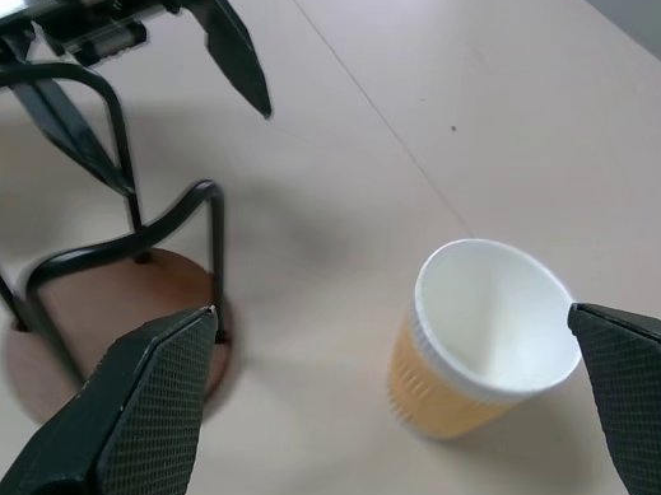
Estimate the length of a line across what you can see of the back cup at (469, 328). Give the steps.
Physical size: about 7.2 cm
Opposite edges: (431, 256), (512, 407)
Apparent size = sqrt((512 - 431)^2 + (407 - 256)^2) = 171 px
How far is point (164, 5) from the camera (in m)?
0.241
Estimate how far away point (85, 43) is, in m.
0.227
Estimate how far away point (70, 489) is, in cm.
5.6
